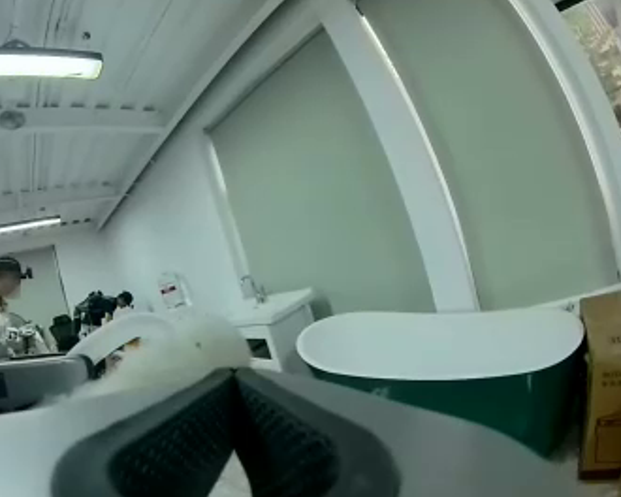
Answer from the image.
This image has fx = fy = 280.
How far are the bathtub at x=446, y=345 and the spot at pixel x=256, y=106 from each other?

2.11m

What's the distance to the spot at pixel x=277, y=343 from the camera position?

1.76m

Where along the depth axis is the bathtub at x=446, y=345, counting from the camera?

1.45m

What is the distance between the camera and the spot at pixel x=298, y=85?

1.89m

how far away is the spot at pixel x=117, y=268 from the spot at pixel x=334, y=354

4.41m

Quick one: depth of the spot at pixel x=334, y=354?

1.55m

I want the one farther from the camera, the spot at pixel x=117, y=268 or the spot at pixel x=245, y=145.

the spot at pixel x=117, y=268

